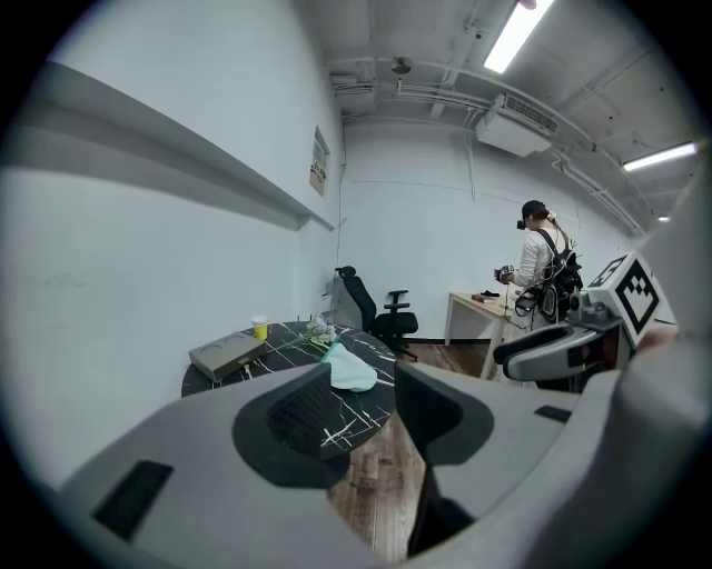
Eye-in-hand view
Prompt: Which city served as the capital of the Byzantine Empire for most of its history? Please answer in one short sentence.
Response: Constantinople served as the capital of the Byzantine Empire for most of its history.

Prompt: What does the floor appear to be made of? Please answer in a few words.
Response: Wood or wood-look planks

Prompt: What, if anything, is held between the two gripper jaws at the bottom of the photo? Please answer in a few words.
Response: Nothing appears to be held

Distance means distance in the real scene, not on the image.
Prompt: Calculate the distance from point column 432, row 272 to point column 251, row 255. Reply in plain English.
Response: About 1.93 m, straight-line.

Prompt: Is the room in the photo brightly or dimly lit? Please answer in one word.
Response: Brightly

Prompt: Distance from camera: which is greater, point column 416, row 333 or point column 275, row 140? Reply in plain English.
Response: Point column 416, row 333 is the farther one.

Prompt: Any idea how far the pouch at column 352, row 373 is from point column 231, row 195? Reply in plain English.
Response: Estimated: 0.92 m.

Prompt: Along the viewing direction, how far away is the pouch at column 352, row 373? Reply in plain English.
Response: Looks like 0.46 m.

